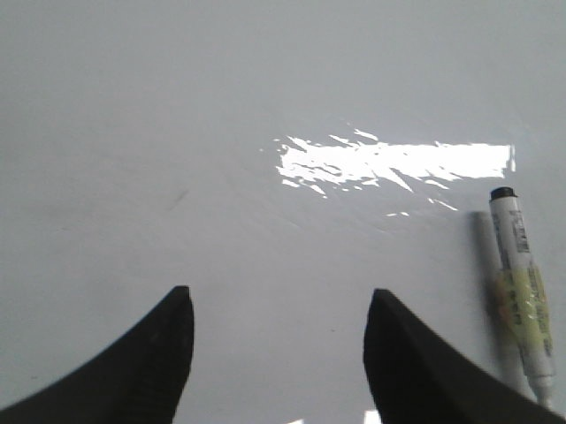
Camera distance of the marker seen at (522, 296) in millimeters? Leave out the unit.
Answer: 243
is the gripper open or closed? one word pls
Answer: Open
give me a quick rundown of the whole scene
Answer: A white marker or pen with a dark end and a yellowish band lies on a plain, pale grey surface at the right. Two dark gripper fingers come in from the bottom edge with a gap between them. There's a bright white patch with streaky edges in the upper right part of the surface, probably a reflection or glare.
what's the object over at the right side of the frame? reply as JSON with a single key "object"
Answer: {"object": "marker or pen"}
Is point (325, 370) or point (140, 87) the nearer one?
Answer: point (325, 370)
